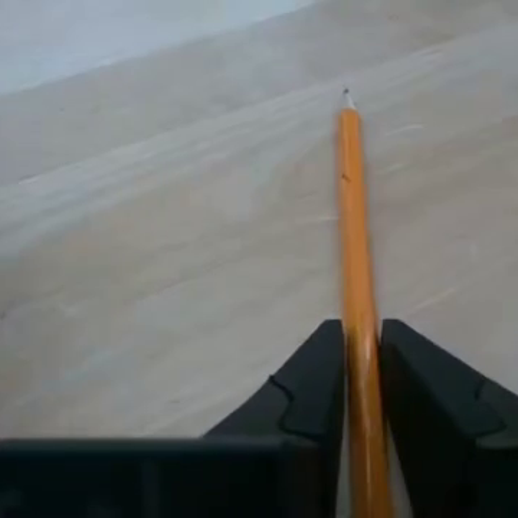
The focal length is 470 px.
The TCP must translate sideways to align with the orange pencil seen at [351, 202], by 3 millimetres to the left.
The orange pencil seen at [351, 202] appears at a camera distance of 114 millimetres.
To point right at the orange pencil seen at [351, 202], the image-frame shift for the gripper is up.
